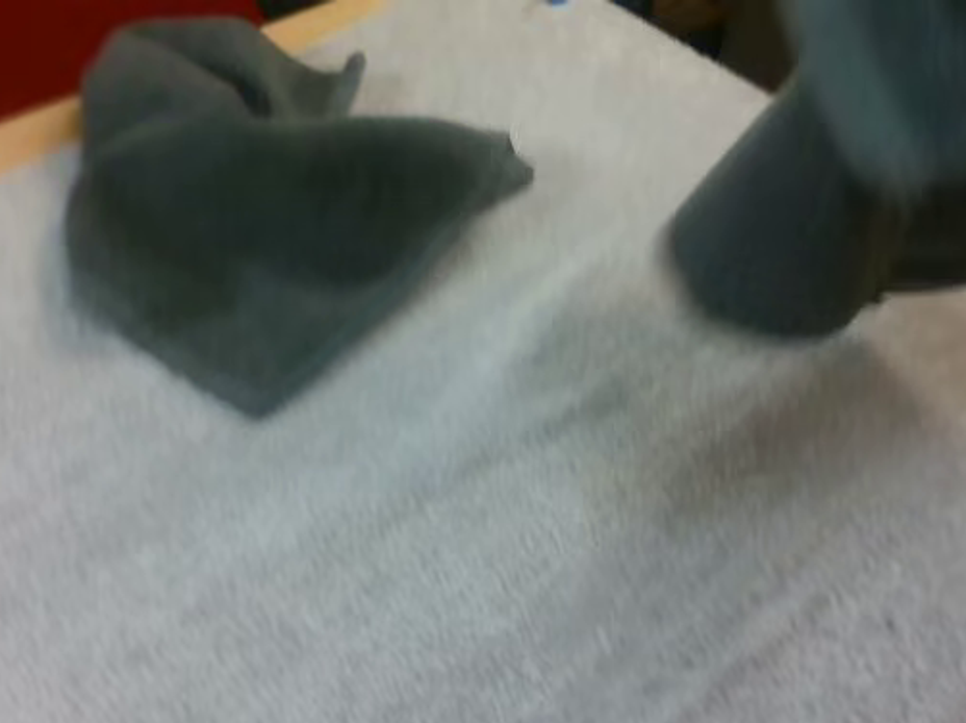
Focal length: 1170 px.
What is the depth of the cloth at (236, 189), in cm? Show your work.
Physical size: about 17.8 cm
Opposite edges: (84, 97), (409, 295)
Size in pixels = sqrt((409 - 84)^2 + (295 - 97)^2) = 381 px
Depth = focal length * physical size / size in pixels = 1170 * 17.8 / 381 = 54.7 cm
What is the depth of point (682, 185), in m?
0.648
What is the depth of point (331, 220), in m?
0.531
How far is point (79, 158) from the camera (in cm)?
58.6
